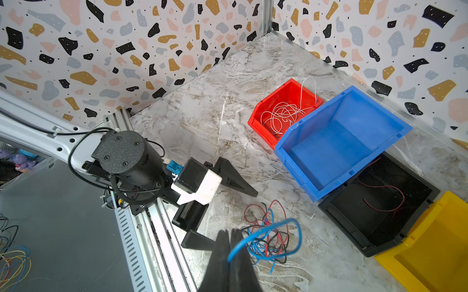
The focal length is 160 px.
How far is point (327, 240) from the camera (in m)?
0.373
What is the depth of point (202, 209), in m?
0.274
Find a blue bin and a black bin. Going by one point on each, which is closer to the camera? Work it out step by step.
Blue bin: pixel (337, 139), depth: about 47.4 cm
Black bin: pixel (376, 230), depth: about 36.4 cm
Comparison: 36.4 < 47.4
Closer: black bin
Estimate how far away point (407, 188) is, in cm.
35.9
